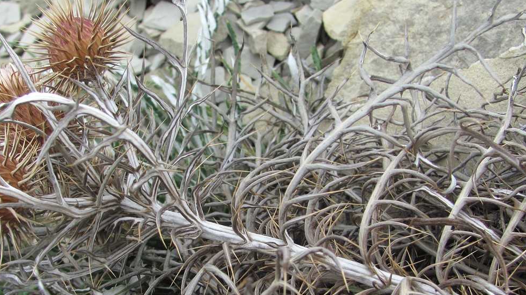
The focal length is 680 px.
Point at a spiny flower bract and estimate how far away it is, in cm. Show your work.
Location: (78, 40)
Edge pixels: (38, 58), (120, 22)
Apparent size = sqrt((120 - 38)^2 + (58 - 22)^2) = 90 px
True size: about 3.6 cm
Distance = focal length * true size / apparent size = 680 * 3.6 / 90 = 27.2 cm
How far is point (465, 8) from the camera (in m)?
0.36
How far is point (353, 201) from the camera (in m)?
0.30
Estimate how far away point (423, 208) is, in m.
0.30
